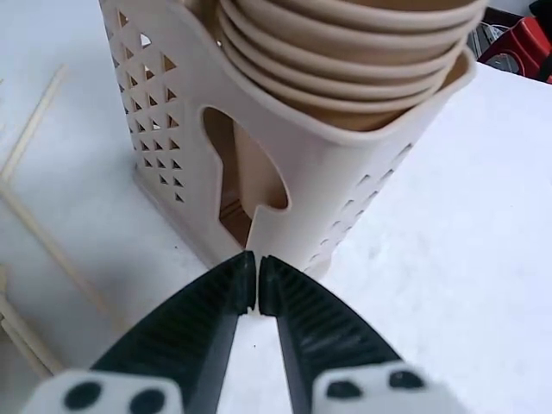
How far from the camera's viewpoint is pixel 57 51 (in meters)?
0.32

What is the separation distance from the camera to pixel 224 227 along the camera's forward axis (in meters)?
0.19

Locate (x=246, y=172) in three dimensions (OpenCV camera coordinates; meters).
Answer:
(-0.015, -0.014, 0.152)

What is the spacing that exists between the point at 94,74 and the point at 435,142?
28.7cm

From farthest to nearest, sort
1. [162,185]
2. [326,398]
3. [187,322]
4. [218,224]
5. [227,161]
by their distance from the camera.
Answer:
[162,185], [218,224], [227,161], [187,322], [326,398]

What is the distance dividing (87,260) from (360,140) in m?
0.19

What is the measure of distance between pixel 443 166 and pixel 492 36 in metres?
1.76

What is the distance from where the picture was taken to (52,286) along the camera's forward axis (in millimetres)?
219

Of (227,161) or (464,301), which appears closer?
(227,161)

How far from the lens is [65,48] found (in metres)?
0.32

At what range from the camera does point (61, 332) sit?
8.16 inches

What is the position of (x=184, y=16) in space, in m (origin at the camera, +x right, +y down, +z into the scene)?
(-0.030, -0.056, 0.115)

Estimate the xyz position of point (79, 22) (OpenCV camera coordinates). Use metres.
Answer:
(-0.179, -0.161, 0.340)

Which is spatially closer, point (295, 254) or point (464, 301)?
point (295, 254)

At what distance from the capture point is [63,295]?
21.7 cm

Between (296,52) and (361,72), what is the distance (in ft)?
0.05

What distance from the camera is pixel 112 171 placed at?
26.6 centimetres

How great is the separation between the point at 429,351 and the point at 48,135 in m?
0.29

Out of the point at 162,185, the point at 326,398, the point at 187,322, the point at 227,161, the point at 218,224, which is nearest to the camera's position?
the point at 326,398

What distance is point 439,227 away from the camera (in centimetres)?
28.9

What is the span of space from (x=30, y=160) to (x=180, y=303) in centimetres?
21.6

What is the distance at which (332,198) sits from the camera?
128 millimetres

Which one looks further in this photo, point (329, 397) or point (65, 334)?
point (65, 334)
